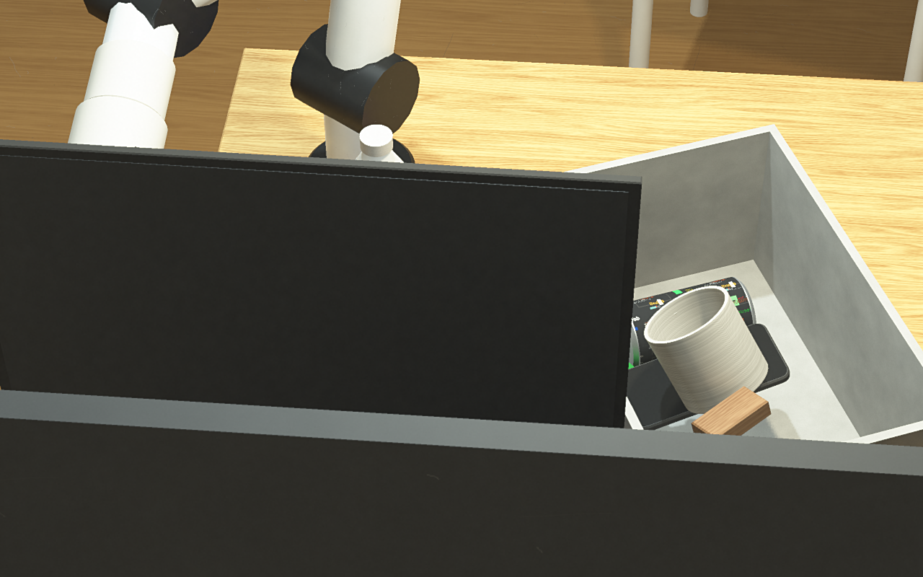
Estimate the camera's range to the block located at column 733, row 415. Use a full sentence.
From the look of it, the block located at column 733, row 415 is 5.7 feet from the camera.
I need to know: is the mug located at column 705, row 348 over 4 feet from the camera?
Yes
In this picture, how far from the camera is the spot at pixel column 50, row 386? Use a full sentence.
From the viewpoint of this photo, the spot at pixel column 50, row 386 is 5.6 feet away.
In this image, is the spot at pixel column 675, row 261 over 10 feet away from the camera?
No
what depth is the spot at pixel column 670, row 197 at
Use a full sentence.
In this image, the depth of the spot at pixel column 670, row 197 is roughly 6.4 feet.
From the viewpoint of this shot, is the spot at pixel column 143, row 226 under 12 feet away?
Yes
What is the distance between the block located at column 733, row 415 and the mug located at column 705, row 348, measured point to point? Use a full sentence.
distance from the block located at column 733, row 415 to the mug located at column 705, row 348 is roughly 0.2 feet
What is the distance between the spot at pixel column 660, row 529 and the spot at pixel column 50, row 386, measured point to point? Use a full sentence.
The 3D distance between the spot at pixel column 660, row 529 and the spot at pixel column 50, row 386 comes to 2.3 feet.
